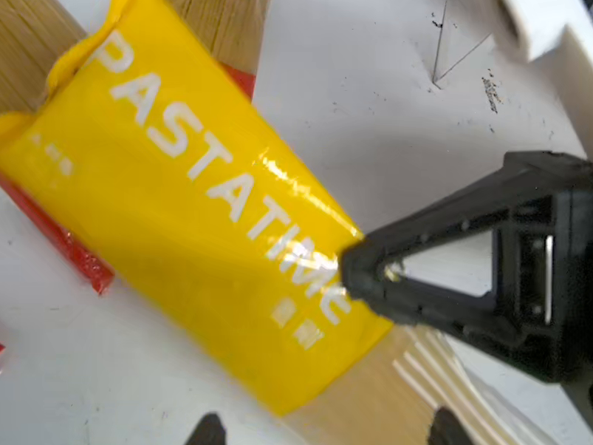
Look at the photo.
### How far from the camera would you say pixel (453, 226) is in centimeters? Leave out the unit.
17.2

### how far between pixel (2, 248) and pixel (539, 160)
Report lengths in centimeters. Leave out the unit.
23.5

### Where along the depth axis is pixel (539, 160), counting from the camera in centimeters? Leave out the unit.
19.1

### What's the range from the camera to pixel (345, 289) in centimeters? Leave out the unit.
19.1

